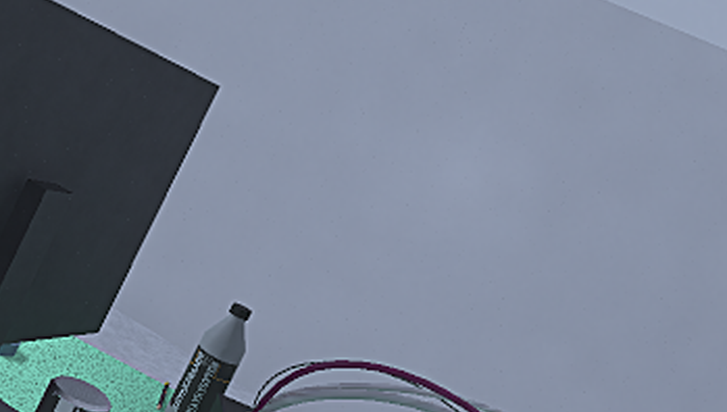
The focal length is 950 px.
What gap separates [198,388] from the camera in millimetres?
1316

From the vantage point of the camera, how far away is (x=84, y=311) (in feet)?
3.912

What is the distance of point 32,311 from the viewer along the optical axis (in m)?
1.070

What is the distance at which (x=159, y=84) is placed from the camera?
43.07 inches

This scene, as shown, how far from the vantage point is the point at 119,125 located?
1055mm

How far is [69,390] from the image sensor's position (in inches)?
35.39

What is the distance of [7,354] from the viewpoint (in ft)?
4.039

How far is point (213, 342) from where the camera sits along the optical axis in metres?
1.316
